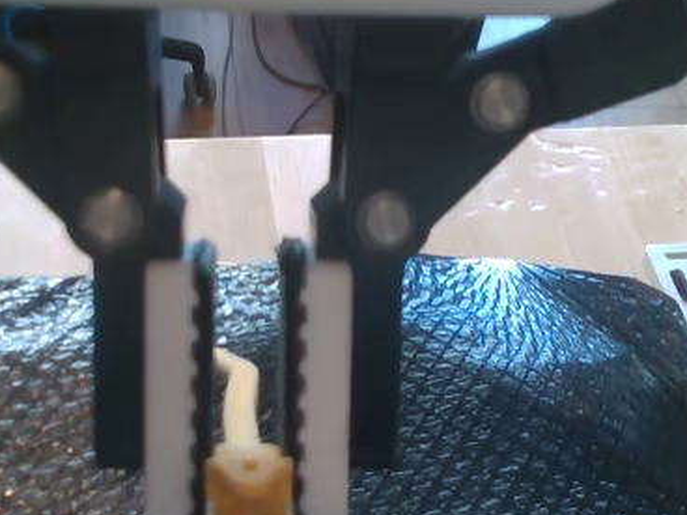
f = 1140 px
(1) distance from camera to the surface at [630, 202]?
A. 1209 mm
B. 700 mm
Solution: B
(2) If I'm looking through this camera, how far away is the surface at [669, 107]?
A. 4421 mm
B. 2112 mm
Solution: B
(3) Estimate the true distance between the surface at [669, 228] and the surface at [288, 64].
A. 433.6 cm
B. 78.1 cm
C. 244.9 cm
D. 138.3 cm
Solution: D
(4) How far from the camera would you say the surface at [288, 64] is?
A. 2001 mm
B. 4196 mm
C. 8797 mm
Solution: A
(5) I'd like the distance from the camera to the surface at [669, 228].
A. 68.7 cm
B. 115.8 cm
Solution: A
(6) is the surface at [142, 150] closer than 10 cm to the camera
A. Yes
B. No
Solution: B
